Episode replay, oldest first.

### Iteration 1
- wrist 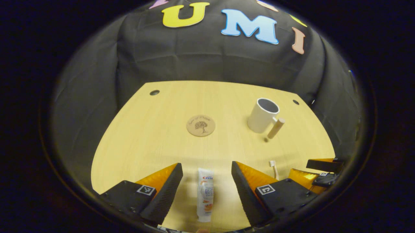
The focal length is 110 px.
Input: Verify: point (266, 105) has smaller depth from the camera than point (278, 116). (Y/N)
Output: Y.
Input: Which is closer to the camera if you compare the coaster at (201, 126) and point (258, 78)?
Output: The coaster at (201, 126).
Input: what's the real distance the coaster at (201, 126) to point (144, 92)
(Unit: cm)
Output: 47.9 centimeters.

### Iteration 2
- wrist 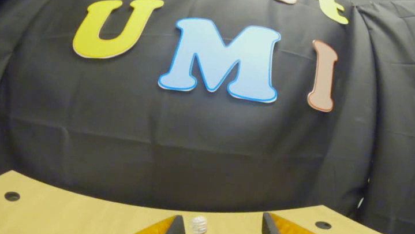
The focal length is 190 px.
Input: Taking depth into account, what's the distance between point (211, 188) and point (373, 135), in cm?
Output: 88.3 centimeters.
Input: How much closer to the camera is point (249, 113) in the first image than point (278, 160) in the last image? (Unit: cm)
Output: 21.5 centimeters.
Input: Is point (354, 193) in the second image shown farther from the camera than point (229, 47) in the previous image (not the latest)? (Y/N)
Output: Y.
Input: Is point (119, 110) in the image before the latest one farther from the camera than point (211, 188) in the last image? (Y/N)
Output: Y.
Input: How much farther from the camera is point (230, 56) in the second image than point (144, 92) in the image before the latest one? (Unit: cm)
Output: 11.6 centimeters.
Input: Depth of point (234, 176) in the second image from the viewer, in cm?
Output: 62.6 centimeters.
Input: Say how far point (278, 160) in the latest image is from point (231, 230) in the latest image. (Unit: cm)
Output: 36.6 centimeters.
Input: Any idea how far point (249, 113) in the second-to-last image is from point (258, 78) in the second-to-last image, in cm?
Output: 49.2 centimeters.
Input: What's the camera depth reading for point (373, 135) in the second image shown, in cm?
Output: 67.9 centimeters.
